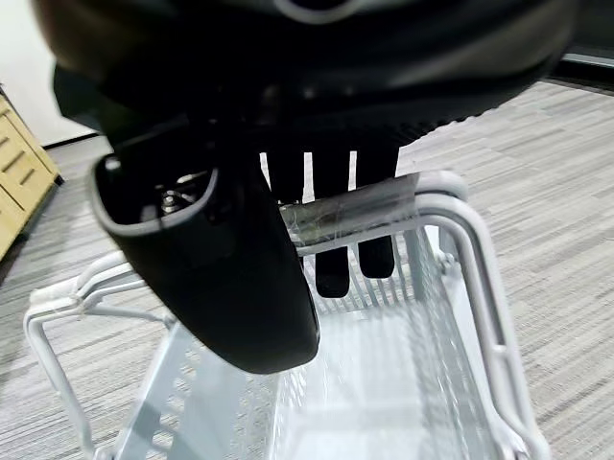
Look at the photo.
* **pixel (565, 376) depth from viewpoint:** 57.5 cm
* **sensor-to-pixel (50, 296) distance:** 18.0 cm
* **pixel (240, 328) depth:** 6.9 cm
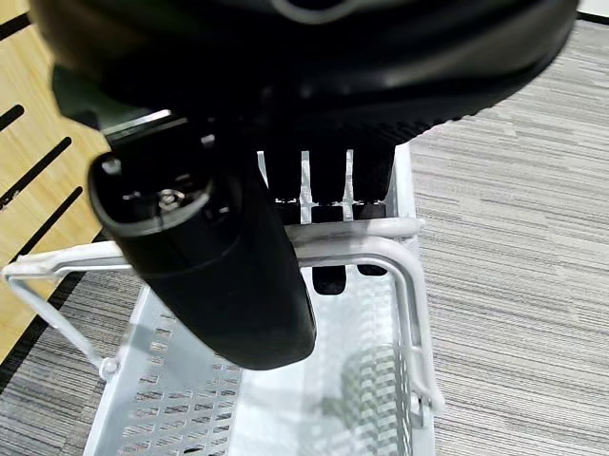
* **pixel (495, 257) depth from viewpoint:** 74.9 cm
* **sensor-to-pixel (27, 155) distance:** 46.4 cm
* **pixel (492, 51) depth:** 5.0 cm
